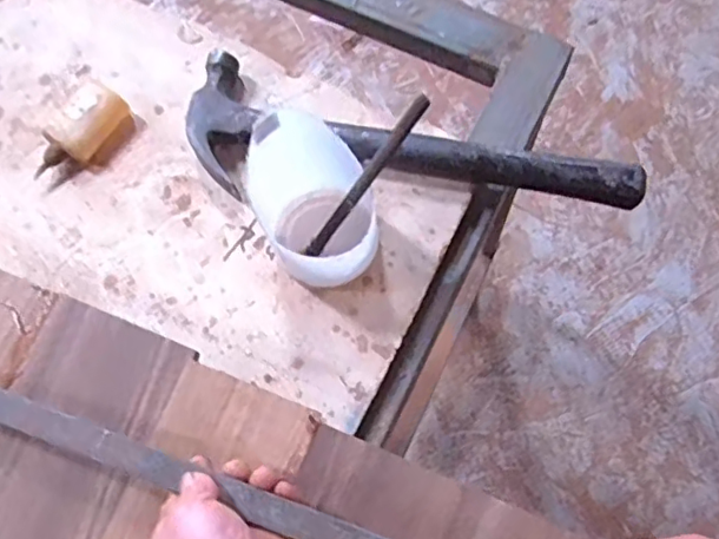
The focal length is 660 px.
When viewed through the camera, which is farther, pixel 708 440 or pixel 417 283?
pixel 708 440

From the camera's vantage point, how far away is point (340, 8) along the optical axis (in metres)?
0.717

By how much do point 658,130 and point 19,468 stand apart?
1342 mm

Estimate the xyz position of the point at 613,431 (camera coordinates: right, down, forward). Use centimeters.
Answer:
(48.0, 30.7, 119.5)

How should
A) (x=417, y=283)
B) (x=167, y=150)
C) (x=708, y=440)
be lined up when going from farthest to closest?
(x=708, y=440)
(x=167, y=150)
(x=417, y=283)

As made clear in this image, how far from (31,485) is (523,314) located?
991 mm

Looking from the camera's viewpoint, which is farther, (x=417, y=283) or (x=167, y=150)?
(x=167, y=150)

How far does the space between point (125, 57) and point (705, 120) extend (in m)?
1.205

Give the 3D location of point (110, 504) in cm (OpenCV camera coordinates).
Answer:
(-17.6, 16.8, 46.6)

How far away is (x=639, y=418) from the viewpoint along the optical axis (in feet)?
3.943

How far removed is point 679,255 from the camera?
4.306 ft

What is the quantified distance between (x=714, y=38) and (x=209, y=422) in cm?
145.0

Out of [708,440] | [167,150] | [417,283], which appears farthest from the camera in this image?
[708,440]

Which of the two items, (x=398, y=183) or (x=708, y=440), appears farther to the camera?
(x=708, y=440)

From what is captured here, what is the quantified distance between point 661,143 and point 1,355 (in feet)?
4.247

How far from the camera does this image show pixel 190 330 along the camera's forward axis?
0.588m

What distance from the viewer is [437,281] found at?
59.5cm

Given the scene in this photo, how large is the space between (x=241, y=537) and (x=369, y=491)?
0.122 metres

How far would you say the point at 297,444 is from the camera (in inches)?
18.40

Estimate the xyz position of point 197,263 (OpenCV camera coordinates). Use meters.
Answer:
(-0.143, -0.001, 0.610)

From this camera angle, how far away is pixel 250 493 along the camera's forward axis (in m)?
0.418

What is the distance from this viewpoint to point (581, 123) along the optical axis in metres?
1.417

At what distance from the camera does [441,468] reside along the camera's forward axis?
118.9cm
